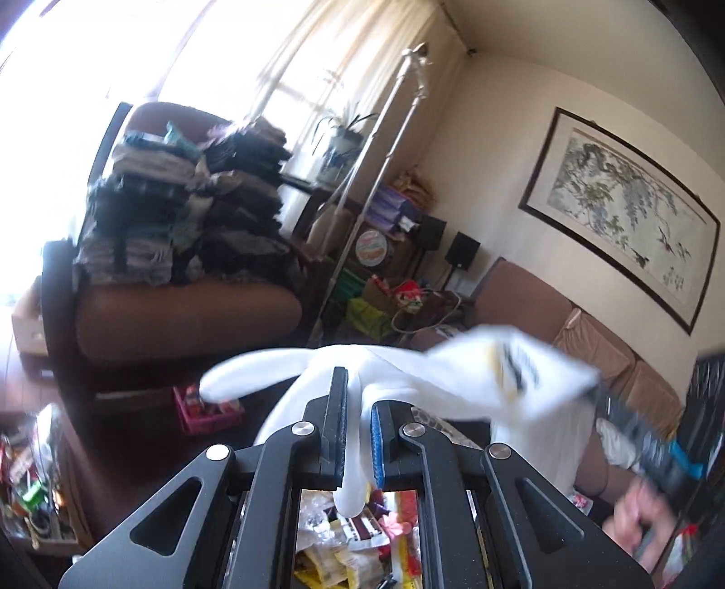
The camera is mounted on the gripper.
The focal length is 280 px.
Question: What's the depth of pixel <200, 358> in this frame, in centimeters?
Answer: 67.3 centimeters

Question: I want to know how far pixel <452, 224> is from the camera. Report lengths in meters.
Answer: 1.924 meters

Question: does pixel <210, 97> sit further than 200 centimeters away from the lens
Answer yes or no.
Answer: no

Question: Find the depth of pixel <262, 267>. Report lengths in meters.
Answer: 0.866 meters

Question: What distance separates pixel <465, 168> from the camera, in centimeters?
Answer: 185.1 centimeters

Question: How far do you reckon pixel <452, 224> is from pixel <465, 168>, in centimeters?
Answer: 47.4 centimeters

